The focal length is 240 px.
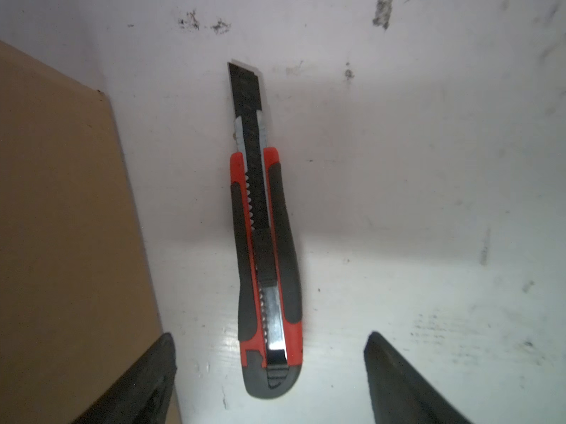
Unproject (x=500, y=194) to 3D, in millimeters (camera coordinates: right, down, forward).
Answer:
(131, -10, 150)

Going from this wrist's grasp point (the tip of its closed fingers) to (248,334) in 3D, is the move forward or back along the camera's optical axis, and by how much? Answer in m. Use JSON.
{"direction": "forward", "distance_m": 0.048}

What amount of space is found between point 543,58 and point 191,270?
244 millimetres

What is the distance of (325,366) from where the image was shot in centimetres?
15.7

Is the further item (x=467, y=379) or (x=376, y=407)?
(x=467, y=379)

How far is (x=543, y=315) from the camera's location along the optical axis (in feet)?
0.508

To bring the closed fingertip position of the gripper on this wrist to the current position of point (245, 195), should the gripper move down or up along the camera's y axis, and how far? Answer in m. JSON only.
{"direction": "up", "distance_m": 0.058}

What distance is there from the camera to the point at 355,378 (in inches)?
6.18

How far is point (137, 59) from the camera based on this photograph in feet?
0.483

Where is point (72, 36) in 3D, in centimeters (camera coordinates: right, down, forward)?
(-13.8, -10.7, 14.7)

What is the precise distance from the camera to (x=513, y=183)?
15.0cm

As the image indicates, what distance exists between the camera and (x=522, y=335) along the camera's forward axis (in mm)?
156

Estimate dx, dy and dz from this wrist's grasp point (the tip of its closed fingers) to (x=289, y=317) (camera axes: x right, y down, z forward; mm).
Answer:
(9, 8, 45)

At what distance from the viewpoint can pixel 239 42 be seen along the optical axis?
0.146 meters

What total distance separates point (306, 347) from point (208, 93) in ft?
0.542

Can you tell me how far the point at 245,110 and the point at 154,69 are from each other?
0.218ft

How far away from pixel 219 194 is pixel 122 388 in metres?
0.105

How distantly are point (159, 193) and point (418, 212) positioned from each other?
0.165 metres

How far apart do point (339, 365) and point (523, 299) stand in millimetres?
119

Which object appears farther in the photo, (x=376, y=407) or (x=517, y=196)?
(x=517, y=196)

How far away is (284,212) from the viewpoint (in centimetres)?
14.2

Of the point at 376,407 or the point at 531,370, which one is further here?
the point at 531,370

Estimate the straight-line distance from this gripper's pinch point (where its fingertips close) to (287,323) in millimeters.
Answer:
48

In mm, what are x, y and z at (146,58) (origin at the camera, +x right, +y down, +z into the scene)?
(-88, -92, 147)

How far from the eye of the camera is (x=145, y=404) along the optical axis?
0.074m
